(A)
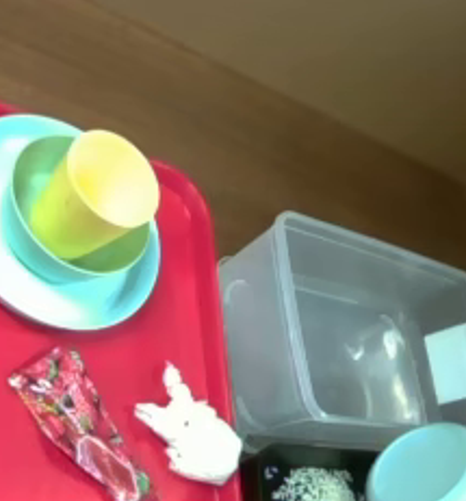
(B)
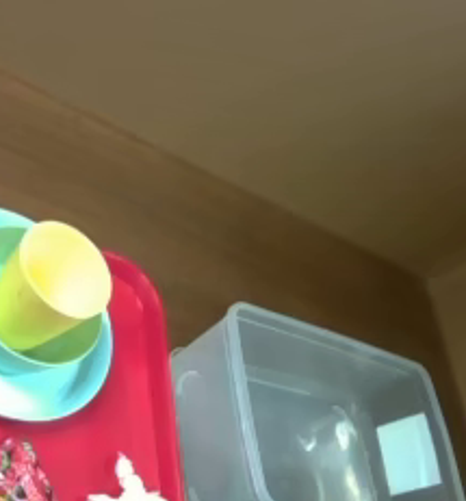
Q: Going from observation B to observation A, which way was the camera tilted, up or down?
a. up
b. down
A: b
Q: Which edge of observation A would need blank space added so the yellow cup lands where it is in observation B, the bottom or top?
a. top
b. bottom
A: a
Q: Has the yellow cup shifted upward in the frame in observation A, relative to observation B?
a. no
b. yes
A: b
